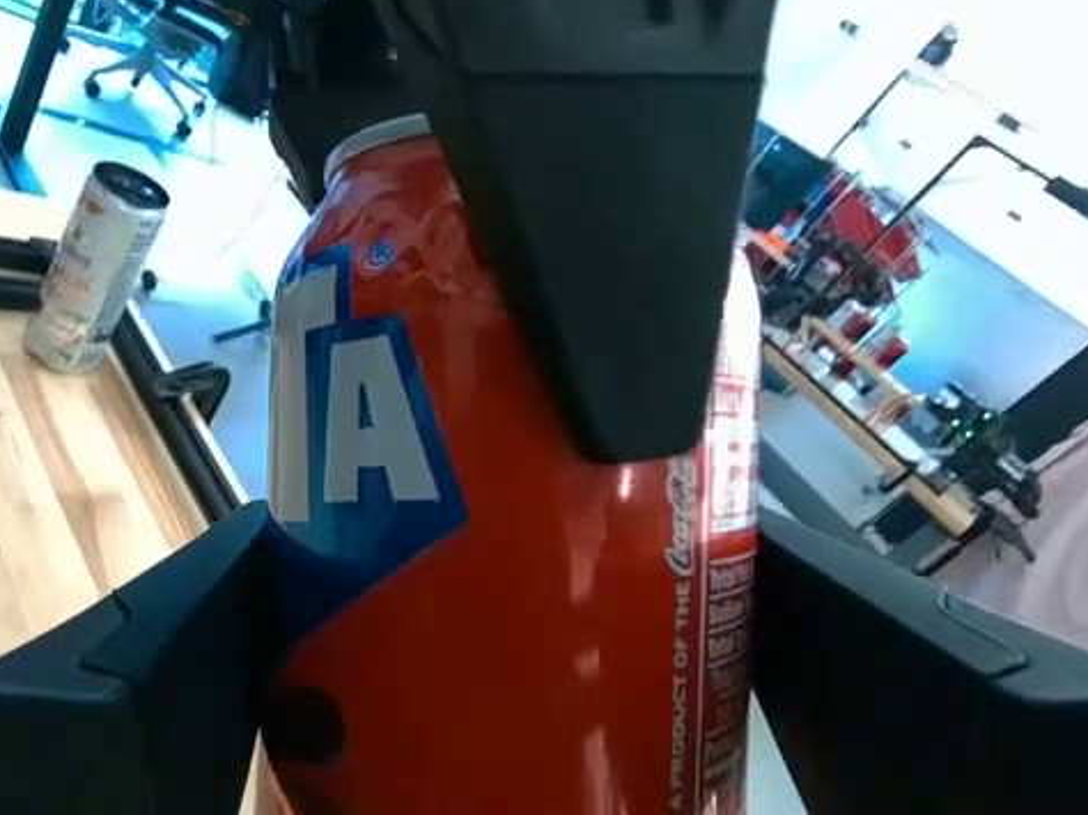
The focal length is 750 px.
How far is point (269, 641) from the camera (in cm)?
8.9
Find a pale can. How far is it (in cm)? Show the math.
Pixel: (115, 221)
Endpoints: (52, 368), (137, 173)
Size in pixels = sqrt((137 - 52)^2 + (368 - 173)^2) = 213 px
True size ≈ 16.2 cm
Distance = focal length * true size / size in pixels = 750 * 16.2 / 213 = 57.0 cm
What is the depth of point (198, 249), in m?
2.597
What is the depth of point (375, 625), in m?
0.075
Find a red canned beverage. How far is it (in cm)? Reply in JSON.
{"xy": [513, 678], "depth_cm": 7.2}
